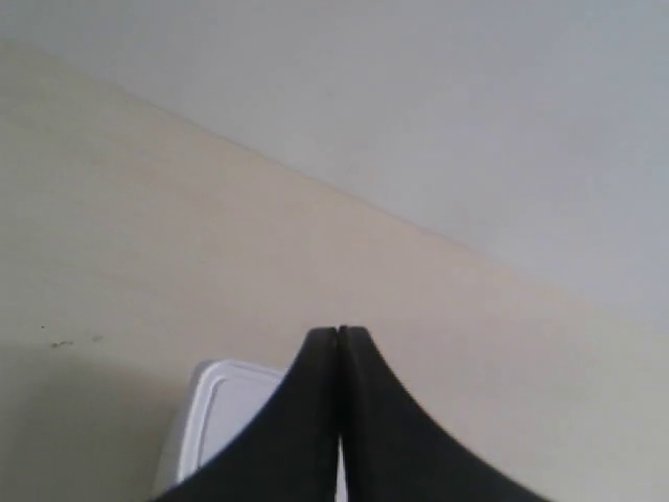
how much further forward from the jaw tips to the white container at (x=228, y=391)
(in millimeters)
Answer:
The white container at (x=228, y=391): 184mm.
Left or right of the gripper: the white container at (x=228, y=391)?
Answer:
Left.
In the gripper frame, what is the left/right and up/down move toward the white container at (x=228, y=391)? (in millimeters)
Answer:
It's 71mm left and 151mm down in the gripper's frame.
